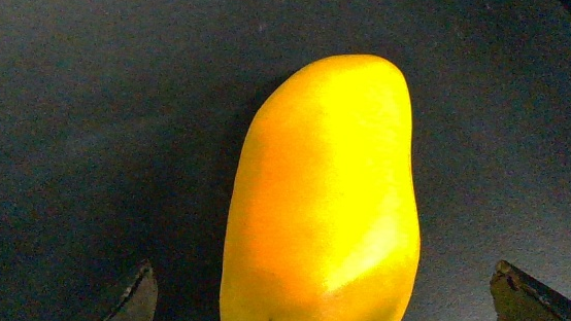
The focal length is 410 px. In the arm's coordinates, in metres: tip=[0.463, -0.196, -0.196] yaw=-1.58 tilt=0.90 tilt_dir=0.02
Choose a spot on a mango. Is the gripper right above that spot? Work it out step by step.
Mango: pixel (321, 241)
Going straight down, the gripper lands at: (312, 273)
Error right in the picture: about 0.002 m
Error up in the picture: about 0.009 m
Picture right, in the arm's axes = (cos(yaw), sin(yaw)) = (cos(-1.58), sin(-1.58)) = (-0.009, -1.000)
Picture up, in the arm's axes = (-sin(yaw), cos(yaw)) = (1.000, -0.009)
Move = error right * picture right + error up * picture up = 0.002 * (-0.009, -1.000) + 0.009 * (1.000, -0.009) = (0.009, -0.002) m
Target = tip + move = (0.463, -0.196) + (0.009, -0.002) = (0.472, -0.198) m
Distance to move = sqrt(0.009^2 + (-0.002)^2) = 0.009 m
Lined up (within 0.02 m)? 0.009 < 0.02, so yes
